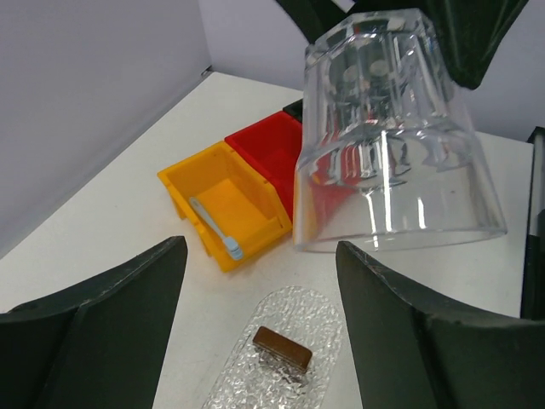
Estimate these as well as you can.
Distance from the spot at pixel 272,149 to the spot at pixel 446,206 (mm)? roughly 523 mm
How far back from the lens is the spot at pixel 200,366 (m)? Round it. I'd say 0.40 m.
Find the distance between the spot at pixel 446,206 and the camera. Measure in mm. Around 111 mm.
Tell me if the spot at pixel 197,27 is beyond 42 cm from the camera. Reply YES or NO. YES
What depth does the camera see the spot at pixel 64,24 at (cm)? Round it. The depth is 52 cm.
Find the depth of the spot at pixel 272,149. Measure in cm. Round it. The camera is 62 cm from the spot at pixel 272,149.
